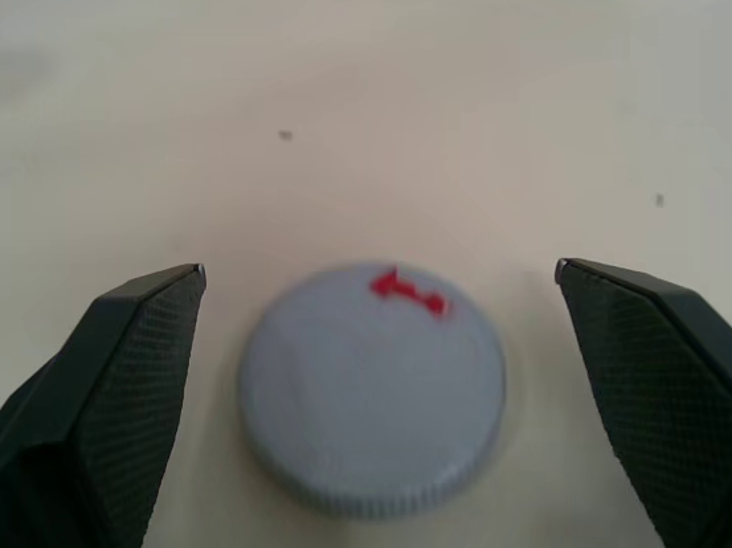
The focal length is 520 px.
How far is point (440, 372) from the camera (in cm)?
9.4
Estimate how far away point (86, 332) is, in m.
0.067
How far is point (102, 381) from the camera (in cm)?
6.1
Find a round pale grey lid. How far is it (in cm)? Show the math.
Position in the image: (375, 387)
Edges: (237, 389), (504, 389)
Size in pixels = 504 - 237 = 267 px
Real size ≈ 4.9 cm
Distance from the camera = focal length × real size / size in pixels = 520 × 4.9 / 267 = 9.5 cm
